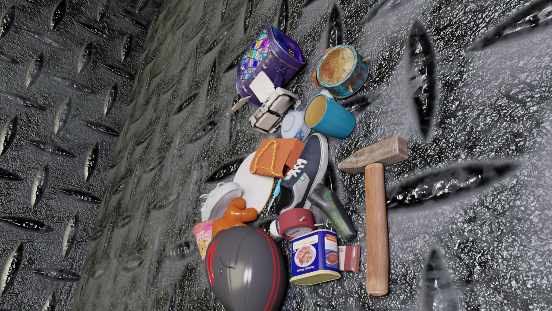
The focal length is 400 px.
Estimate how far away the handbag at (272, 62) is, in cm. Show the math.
Opposite edges: (290, 38), (241, 97)
Actual size ~ 24.0 cm
Apparent size = sqrt((290 - 241)**2 + (97 - 38)**2) = 77 px
Distance = focal length * actual size / apparent size = 400 * 24.0 / 77 = 124.7 cm
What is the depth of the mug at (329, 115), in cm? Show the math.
Opposite edges: (306, 106), (353, 129)
Actual size ~ 12.5 cm
Apparent size = sqrt((353 - 306)**2 + (129 - 106)**2) = 52 px
Distance = focal length * actual size / apparent size = 400 * 12.5 / 52 = 96.2 cm
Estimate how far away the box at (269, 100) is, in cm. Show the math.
Opposite edges: (285, 89), (254, 129)
Actual size ~ 14.5 cm
Apparent size = sqrt((285 - 254)**2 + (129 - 89)**2) = 51 px
Distance = focal length * actual size / apparent size = 400 * 14.5 / 51 = 113.7 cm
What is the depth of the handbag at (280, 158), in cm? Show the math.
Opposite edges: (250, 171), (304, 144)
Actual size ~ 16.8 cm
Apparent size = sqrt((304 - 250)**2 + (171 - 144)**2) = 60 px
Distance = focal length * actual size / apparent size = 400 * 16.8 / 60 = 112.0 cm
